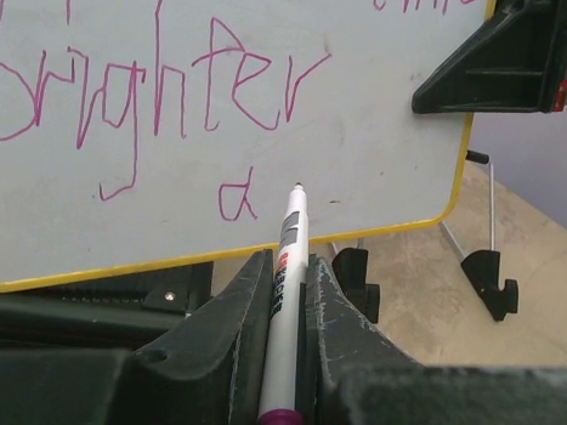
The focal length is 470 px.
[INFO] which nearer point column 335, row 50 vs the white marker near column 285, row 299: the white marker near column 285, row 299
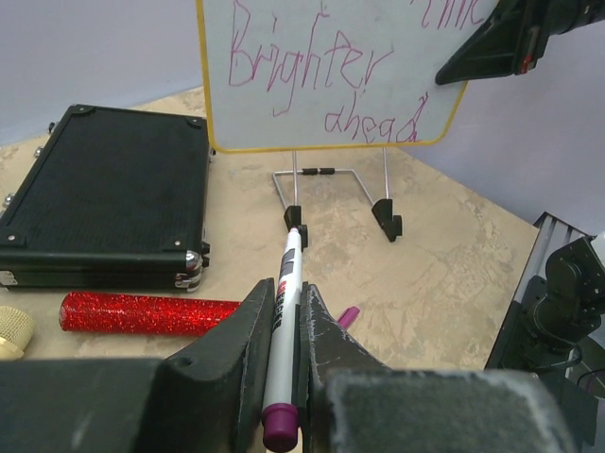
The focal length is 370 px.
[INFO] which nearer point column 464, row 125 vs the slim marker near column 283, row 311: the slim marker near column 283, row 311
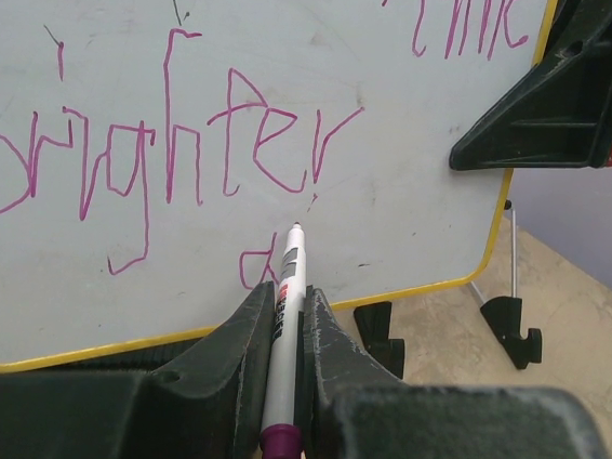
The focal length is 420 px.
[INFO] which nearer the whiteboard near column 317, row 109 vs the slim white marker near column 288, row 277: the slim white marker
